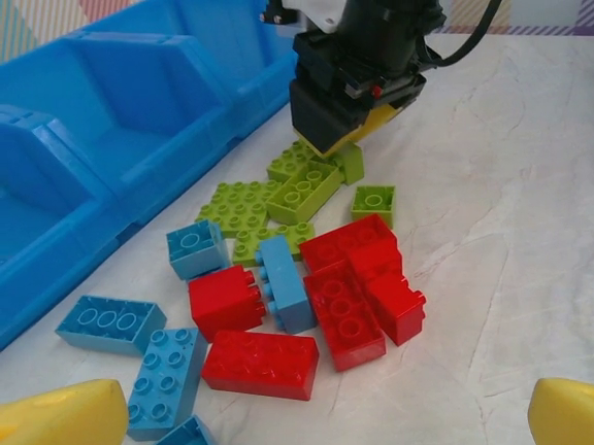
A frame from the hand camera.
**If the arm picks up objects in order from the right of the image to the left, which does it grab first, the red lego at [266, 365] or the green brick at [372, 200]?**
the green brick

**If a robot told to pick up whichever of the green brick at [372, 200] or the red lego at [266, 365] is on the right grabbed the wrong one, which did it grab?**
the red lego

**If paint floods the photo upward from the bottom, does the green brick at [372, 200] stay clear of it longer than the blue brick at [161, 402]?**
yes

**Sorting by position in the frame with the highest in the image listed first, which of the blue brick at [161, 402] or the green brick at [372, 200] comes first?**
the green brick

